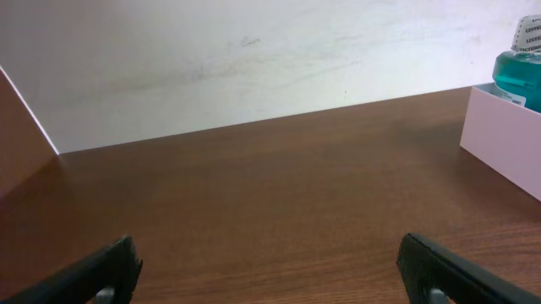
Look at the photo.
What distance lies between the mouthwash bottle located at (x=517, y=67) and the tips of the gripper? Around 380 mm to the mouthwash bottle located at (x=517, y=67).
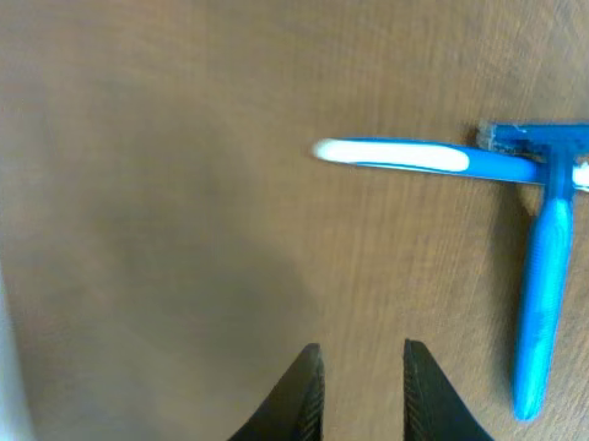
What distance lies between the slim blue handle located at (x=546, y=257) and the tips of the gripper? Around 74 mm to the slim blue handle located at (x=546, y=257).
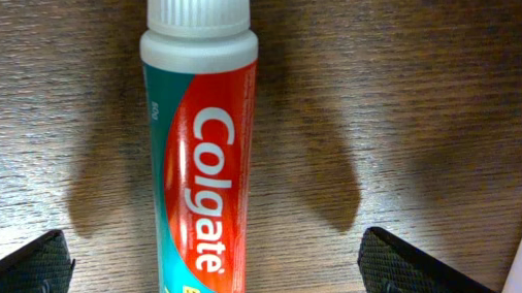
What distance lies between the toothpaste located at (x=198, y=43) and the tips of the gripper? Around 62 mm to the toothpaste located at (x=198, y=43).
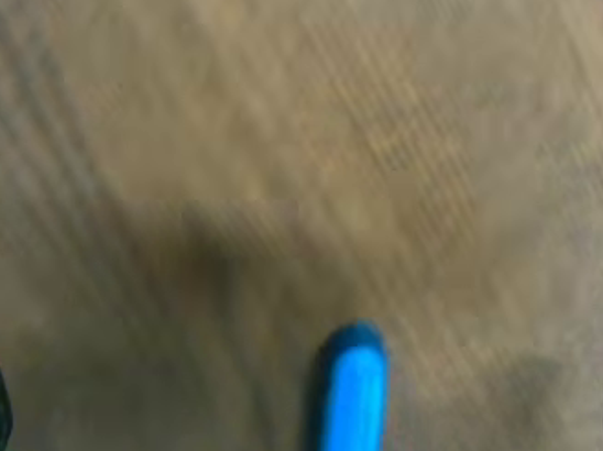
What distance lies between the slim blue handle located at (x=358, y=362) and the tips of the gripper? Around 18 mm to the slim blue handle located at (x=358, y=362).
